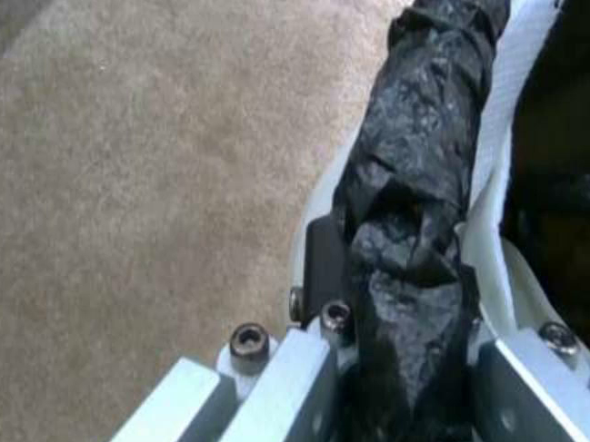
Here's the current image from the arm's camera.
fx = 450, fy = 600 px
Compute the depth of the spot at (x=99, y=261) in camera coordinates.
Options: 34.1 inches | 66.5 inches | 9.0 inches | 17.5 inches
17.5 inches
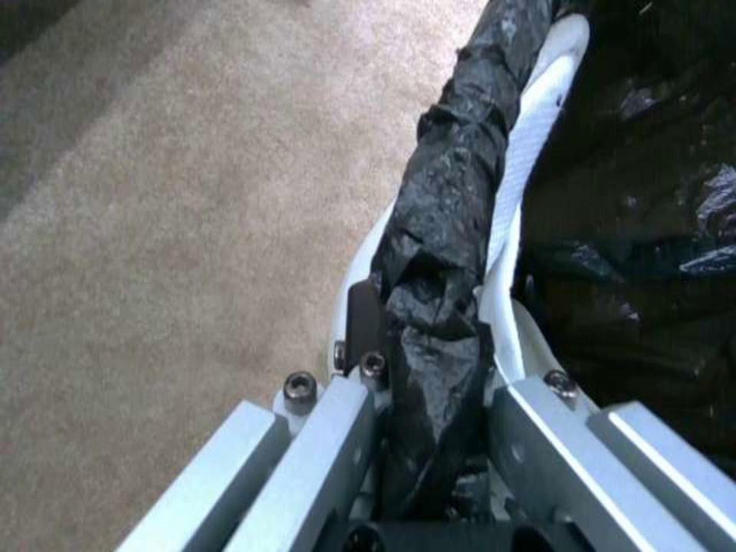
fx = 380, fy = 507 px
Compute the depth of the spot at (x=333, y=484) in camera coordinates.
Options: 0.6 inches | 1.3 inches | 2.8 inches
2.8 inches
